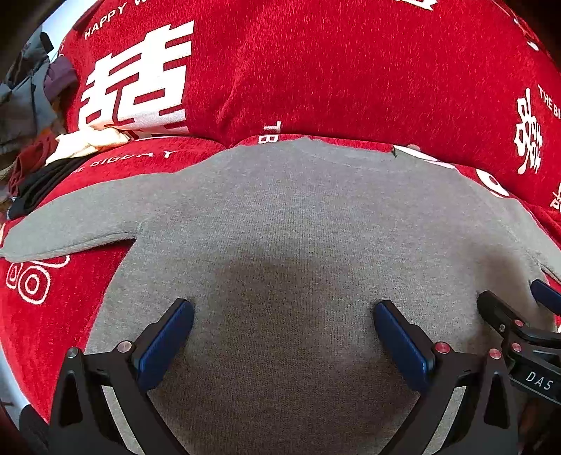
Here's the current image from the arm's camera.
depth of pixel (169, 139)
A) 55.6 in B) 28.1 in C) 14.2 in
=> C)
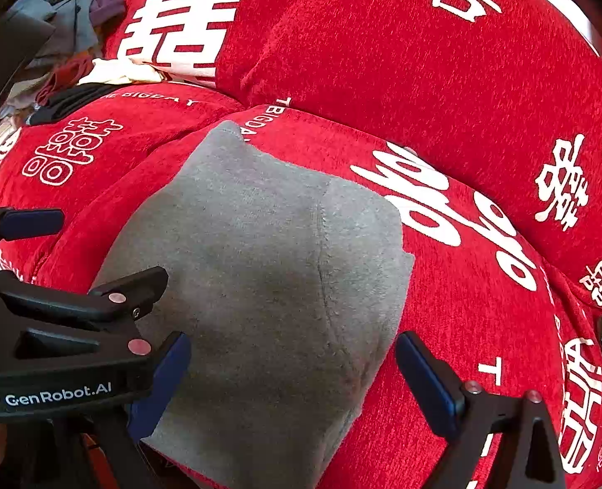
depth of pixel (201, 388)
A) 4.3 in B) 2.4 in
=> A)
